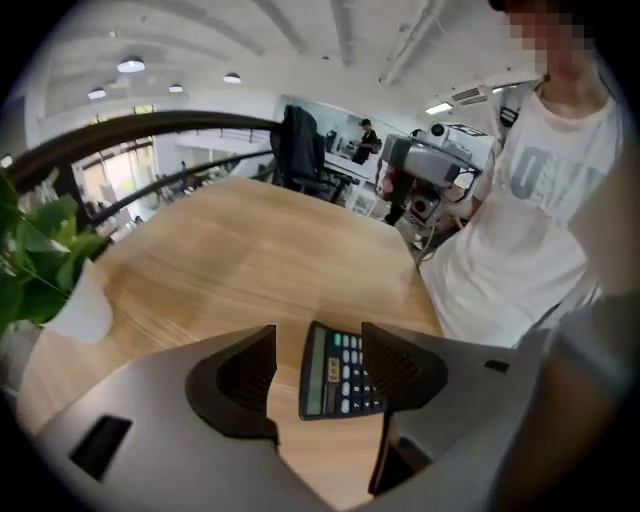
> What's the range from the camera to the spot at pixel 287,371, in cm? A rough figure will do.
approximately 17 cm
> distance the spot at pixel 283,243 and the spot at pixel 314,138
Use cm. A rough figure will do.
approximately 126 cm
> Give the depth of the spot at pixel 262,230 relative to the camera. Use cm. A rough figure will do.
approximately 36 cm
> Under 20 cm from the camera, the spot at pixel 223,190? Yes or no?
no
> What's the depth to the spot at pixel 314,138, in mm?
approximately 1137 mm
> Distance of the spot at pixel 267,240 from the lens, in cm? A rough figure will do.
approximately 34 cm
